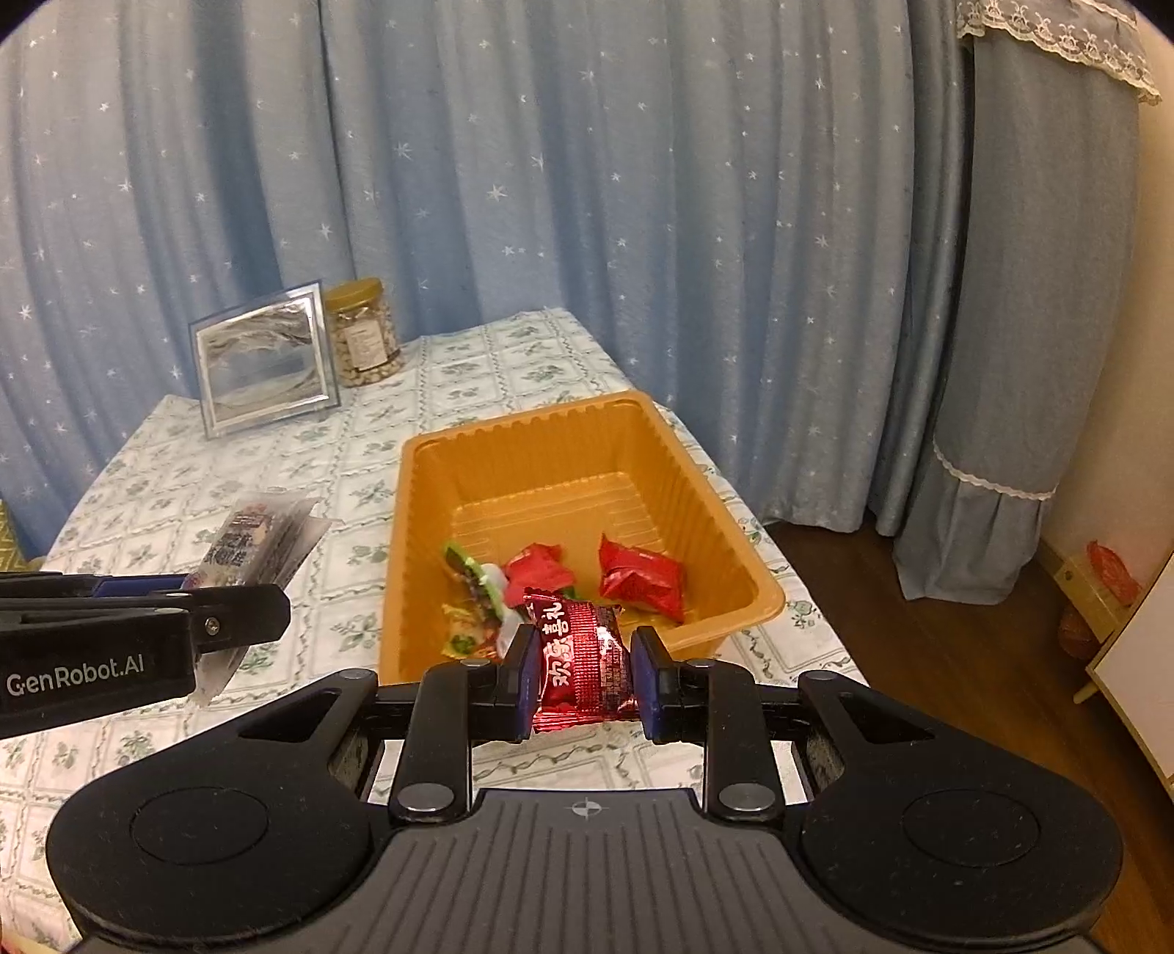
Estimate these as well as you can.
> If you cut the photo vertically between the longer red foil packet located at <585, 657> and the yellow lid, would the yellow lid be on the right-hand piece?
1: yes
2: no
2
> To remove the yellow lid from the shot by discarding one half, right or left, which half goes?
1: right
2: left
2
> If you pan a magnifier upward starting at the photo's bottom edge, which of the yellow lid or the red candy packet located at <642, 577> does it pass over first?
1: the yellow lid
2: the red candy packet
2
> A scan reads the image's pixels row by row starting from the bottom. Which does it reach first, the yellow lid or the red candy packet located at <642, 577>?
1: the yellow lid
2: the red candy packet
2
> If the only one of the longer red foil packet located at <585, 657> and the yellow lid left unmoved is the one nearest the lens, is the longer red foil packet located at <585, 657> left unmoved?
1: no
2: yes
2
> Were both items moved onto the same ray from the camera without changing their distances, which would be the occluder, the red candy packet located at <642, 577> or the yellow lid?
1: the yellow lid
2: the red candy packet
2
